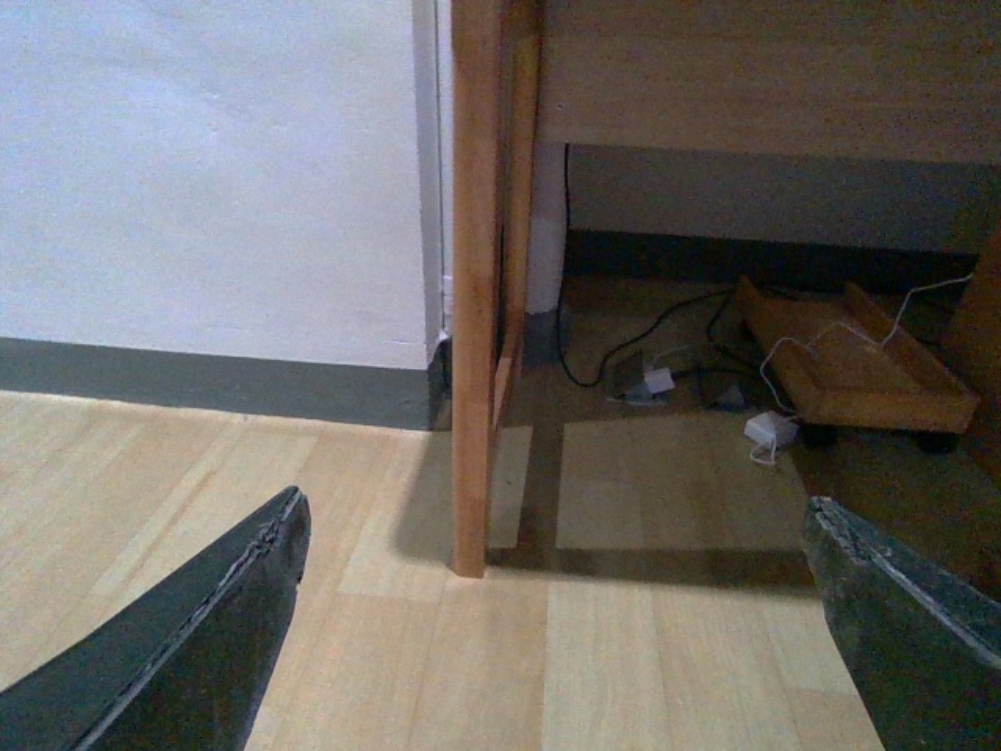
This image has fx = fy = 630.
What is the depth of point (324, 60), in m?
0.697
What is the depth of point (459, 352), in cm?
56.2
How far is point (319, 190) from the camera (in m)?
0.777
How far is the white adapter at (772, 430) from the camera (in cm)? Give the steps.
Real size ~ 7.3 cm
Endpoints: (746, 422), (794, 437)
Apparent size = sqrt((794 - 746)**2 + (437 - 422)**2) = 50 px
Distance = focal length * real size / apparent size = 630 * 7.3 / 50 = 92.0 cm
